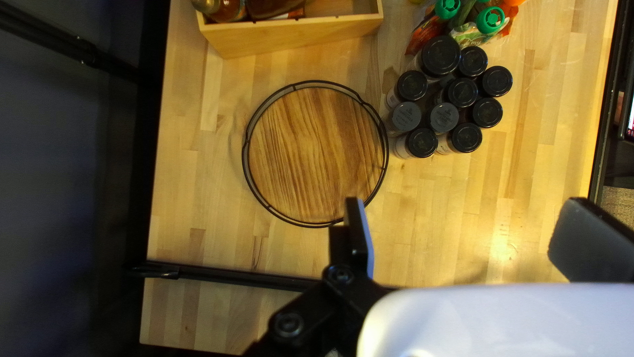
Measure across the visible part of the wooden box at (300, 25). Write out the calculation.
Actual size ≈ 27.0 cm
Opposite edges: (204, 35), (382, 18)
Apparent size = √((382 − 204)² + (35 − 18)²) = 179 px
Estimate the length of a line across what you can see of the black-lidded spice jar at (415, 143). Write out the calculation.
Actual size ≈ 3.9 cm
Opposite edges: (414, 130), (416, 157)
Apparent size = √((416 − 414)² + (157 − 130)²) = 27 px
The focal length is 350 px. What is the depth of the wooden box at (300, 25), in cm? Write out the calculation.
Depth = focal length × actual size / apparent size = 350 × 27.0 / 179 = 52.8 cm
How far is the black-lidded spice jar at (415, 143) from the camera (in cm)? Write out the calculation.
Depth = focal length × actual size / apparent size = 350 × 3.9 / 27 = 50.6 cm
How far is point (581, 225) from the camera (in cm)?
13.3
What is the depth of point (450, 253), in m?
0.616
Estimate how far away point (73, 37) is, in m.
0.610
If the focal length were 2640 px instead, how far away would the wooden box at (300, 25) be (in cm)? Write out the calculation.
Depth = focal length × actual size / apparent size = 2640 × 27.0 / 179 = 398.2 cm
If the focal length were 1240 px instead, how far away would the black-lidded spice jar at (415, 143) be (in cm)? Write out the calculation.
Depth = focal length × actual size / apparent size = 1240 × 3.9 / 27 = 179.1 cm
